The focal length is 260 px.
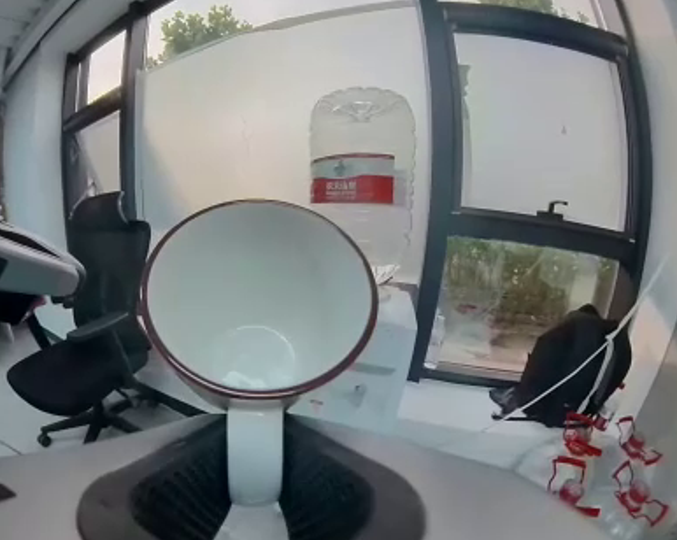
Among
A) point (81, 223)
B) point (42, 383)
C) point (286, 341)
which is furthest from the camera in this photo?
point (81, 223)

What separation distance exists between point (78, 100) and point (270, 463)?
2949 mm

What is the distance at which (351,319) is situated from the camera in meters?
0.103

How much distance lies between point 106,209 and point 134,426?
3.398ft

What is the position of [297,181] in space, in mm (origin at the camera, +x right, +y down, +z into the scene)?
(-177, -410, 1185)

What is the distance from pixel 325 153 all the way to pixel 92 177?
6.939 ft

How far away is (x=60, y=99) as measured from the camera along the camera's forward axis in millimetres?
1245

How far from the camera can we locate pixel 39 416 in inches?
27.53

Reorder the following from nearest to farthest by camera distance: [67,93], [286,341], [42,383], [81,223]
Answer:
[286,341] → [42,383] → [81,223] → [67,93]

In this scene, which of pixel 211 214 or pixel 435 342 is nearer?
pixel 211 214

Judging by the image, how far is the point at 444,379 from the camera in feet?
3.776

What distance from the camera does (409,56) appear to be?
0.978 meters

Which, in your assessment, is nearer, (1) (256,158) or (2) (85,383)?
(2) (85,383)

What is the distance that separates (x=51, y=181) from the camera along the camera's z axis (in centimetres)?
133.6

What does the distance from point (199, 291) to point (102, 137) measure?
7.586 ft

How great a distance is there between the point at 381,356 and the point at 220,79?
1.510m

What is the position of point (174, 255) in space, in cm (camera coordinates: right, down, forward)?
(-6.3, -0.7, 8.9)

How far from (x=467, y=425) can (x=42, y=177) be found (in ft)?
10.515

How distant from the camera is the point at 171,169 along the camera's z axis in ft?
4.267

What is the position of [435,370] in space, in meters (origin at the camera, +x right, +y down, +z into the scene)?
(0.445, 0.436, 1.150)

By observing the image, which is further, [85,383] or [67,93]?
[67,93]

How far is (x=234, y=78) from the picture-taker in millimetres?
1137

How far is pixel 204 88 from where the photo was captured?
1174mm
